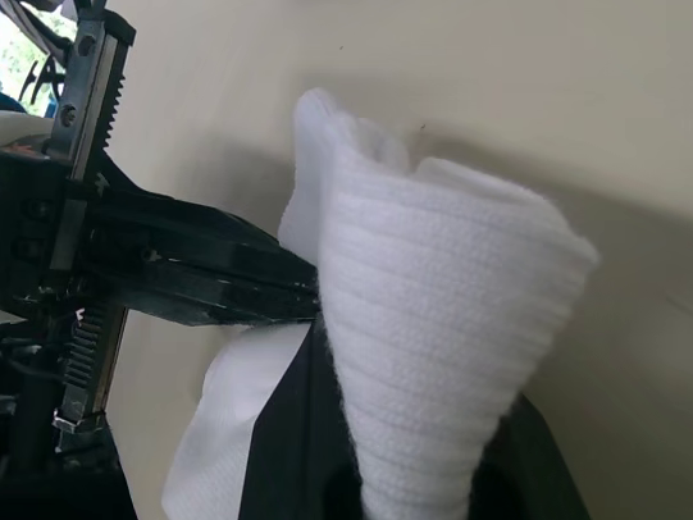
From the lens, the white socks at column 441, row 337 are about 5.5 centimeters away.
The z-distance from the camera to pixel column 274, row 162 is 19.4 centimeters.
In the real scene, pixel column 687, row 329 and the white socks at column 441, row 337 are separated by 5.0 centimeters, point to point.
As far as I can tell, pixel column 83, row 398 is 15.6 centimeters from the camera.
Seen from the camera, pixel column 211, row 375 lies at a depth of 13.1 centimeters.
